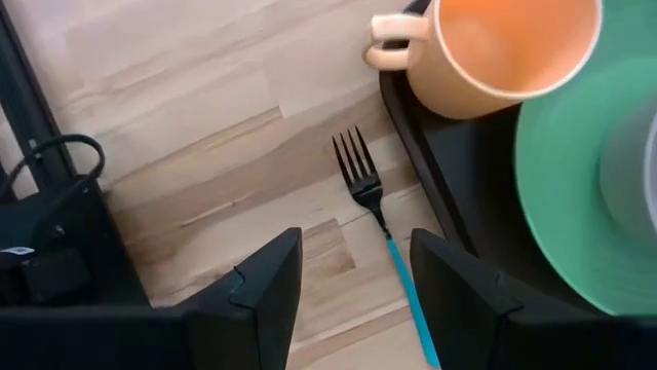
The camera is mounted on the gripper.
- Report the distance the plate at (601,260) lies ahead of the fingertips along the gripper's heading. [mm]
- 134 mm
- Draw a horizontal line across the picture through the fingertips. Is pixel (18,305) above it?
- no
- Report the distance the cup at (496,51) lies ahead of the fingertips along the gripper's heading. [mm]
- 169 mm
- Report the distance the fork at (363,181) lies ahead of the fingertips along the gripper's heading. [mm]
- 154 mm
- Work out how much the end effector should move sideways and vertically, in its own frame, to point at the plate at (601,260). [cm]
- right: 20.8 cm / down: 9.1 cm
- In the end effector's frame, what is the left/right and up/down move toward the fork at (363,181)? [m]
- right: 0.016 m / down: 0.030 m
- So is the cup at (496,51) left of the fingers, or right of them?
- right
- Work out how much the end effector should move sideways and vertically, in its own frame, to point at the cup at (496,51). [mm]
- right: 112 mm / up: 67 mm
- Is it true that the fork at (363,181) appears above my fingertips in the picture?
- yes
